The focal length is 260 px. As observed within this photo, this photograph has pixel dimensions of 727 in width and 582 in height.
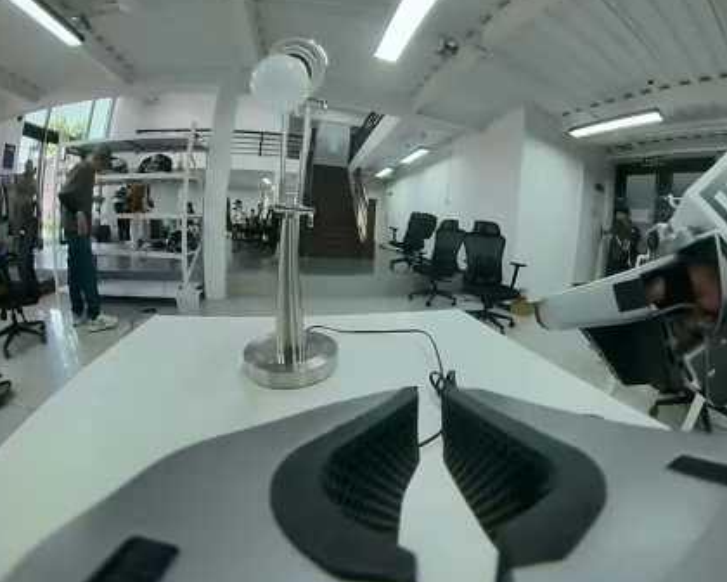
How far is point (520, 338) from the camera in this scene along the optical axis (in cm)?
229.4

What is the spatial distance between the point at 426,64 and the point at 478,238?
206.3 centimetres

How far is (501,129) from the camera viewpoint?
2.904 m

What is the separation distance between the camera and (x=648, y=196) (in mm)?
2519

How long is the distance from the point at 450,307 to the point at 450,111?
2.806 metres

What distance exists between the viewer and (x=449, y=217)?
430.2 cm

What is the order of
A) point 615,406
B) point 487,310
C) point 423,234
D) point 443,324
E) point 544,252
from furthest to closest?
1. point 423,234
2. point 544,252
3. point 487,310
4. point 443,324
5. point 615,406

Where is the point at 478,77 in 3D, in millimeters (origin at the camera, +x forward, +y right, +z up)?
(2152, 1175, 2399)

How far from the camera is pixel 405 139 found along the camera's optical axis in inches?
177.44

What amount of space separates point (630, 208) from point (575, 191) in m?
1.408

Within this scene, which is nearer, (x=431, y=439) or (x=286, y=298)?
(x=431, y=439)

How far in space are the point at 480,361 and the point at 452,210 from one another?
4269 mm

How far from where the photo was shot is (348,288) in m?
3.596

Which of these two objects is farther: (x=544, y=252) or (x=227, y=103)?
(x=544, y=252)

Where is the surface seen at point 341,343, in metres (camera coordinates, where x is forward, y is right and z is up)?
(0.506, -0.042, -0.101)

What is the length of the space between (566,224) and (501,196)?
115.0 centimetres

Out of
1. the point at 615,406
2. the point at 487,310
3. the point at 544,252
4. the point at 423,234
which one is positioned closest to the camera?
the point at 615,406

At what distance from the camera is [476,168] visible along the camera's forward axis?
349.2 cm

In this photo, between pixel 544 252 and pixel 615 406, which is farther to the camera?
pixel 544 252

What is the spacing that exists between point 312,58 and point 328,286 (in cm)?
338.7

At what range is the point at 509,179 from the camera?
9.442 feet

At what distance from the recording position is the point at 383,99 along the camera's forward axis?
2951mm

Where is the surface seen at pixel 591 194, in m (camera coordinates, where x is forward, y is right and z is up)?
(2.978, 3.580, 1.509)
